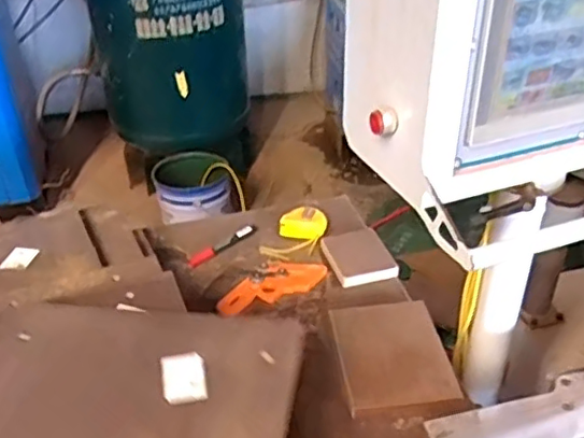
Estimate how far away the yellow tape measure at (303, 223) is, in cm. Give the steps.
Edges: (278, 222), (328, 222)
Actual size across the line of sight ≈ 8.6 cm
Size in pixels = 328 - 278 = 50 px
Focal length ≈ 650 px
Distance = focal length * actual size / size in pixels = 650 * 8.6 / 50 = 111.8 cm
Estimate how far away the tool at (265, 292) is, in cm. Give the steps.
Edges: (216, 305), (327, 267)
Actual size across the line of sight ≈ 18.3 cm
Size in pixels = sqrt((327 - 216)^2 + (305 - 267)^2) = 117 px
Distance = focal length * actual size / size in pixels = 650 * 18.3 / 117 = 101.7 cm
